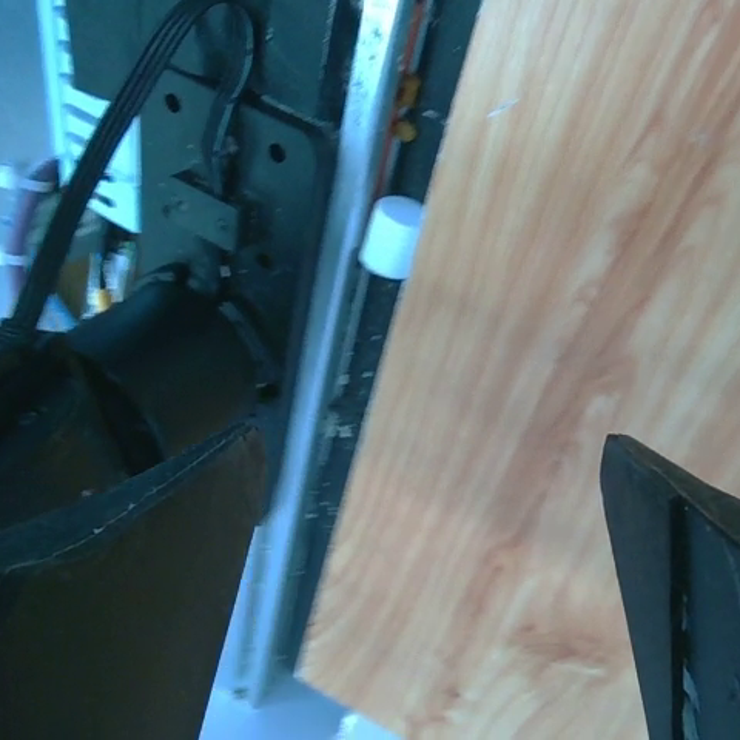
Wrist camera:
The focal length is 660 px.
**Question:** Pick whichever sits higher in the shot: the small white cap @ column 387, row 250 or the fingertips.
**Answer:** the small white cap @ column 387, row 250

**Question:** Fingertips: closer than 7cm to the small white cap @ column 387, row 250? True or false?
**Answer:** false

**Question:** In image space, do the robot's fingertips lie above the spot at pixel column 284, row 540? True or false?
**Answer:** true

